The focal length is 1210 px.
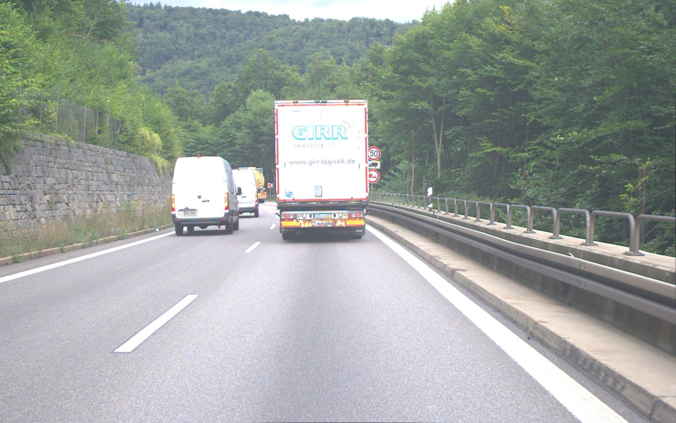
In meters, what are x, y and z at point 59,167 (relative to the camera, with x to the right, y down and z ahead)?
(-8.02, -1.15, 35.02)

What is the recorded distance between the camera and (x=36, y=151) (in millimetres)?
32473

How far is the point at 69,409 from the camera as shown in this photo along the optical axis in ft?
27.2

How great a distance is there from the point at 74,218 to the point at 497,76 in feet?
88.9

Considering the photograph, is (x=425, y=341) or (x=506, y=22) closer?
(x=425, y=341)

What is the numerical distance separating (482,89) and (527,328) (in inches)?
1761

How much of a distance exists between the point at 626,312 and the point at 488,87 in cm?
4010

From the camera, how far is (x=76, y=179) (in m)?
37.0

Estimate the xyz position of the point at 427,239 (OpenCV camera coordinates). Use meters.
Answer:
(2.40, 0.83, 31.74)

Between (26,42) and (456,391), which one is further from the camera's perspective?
(26,42)

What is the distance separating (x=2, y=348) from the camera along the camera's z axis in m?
11.4

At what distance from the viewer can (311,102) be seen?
32.3m

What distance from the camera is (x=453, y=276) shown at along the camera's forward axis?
2086 centimetres

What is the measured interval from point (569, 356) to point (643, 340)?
71 cm

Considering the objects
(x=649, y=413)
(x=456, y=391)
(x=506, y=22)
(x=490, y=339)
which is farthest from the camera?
(x=506, y=22)

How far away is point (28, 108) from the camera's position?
3017 cm

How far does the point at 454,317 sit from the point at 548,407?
579 centimetres

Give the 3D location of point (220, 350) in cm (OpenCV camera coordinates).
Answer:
(-108, 133, 1125)

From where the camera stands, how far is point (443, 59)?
64.3m

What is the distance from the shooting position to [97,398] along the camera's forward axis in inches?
340

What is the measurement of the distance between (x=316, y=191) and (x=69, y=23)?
2121cm

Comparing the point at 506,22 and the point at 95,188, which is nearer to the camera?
the point at 95,188

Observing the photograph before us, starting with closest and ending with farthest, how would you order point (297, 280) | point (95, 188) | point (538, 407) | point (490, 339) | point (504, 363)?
point (538, 407), point (504, 363), point (490, 339), point (297, 280), point (95, 188)
